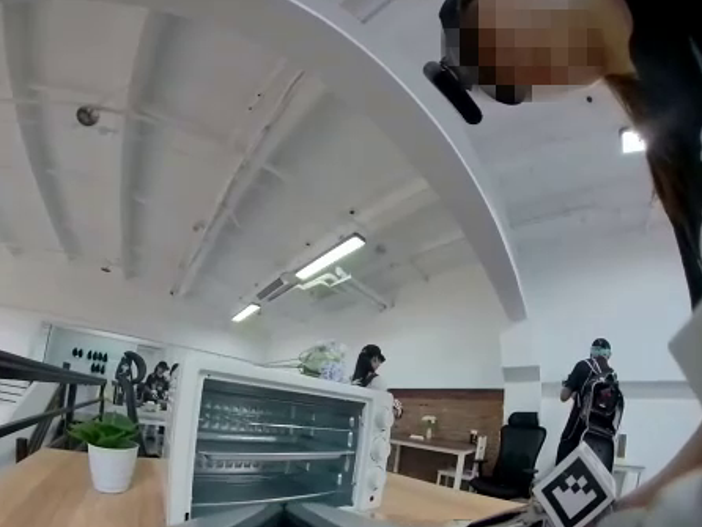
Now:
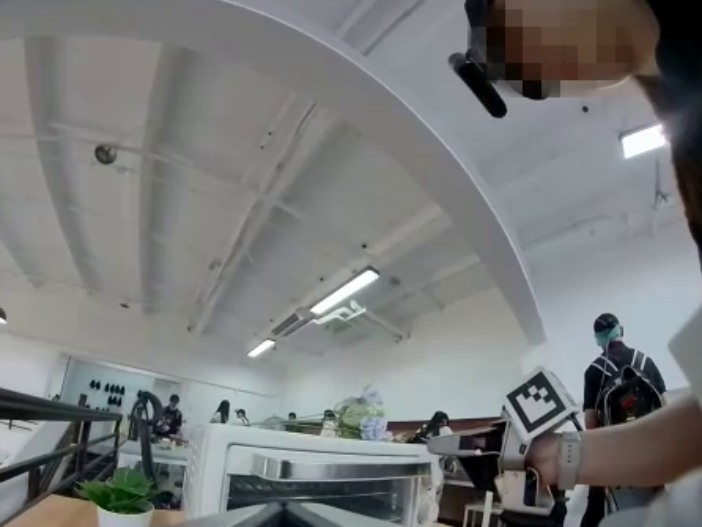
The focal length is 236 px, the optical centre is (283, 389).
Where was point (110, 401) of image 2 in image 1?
[94, 369]
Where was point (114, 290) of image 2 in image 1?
[95, 254]
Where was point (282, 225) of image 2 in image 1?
[269, 187]
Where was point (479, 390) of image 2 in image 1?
[458, 364]
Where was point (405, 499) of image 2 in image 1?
[359, 438]
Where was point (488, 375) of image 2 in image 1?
[468, 349]
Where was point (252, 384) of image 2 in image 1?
[236, 349]
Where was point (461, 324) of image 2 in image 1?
[445, 297]
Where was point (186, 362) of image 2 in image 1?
[169, 327]
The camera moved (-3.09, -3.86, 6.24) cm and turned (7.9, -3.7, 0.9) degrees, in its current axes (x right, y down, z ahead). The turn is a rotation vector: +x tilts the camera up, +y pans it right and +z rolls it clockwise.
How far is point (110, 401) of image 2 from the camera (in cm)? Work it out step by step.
In image 1: (94, 369)
Lens distortion: too large to triangulate
Depth by eye: about 525.0 cm
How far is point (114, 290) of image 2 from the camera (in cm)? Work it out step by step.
In image 1: (95, 254)
Lens distortion: too large to triangulate
Depth by eye: about 451.4 cm
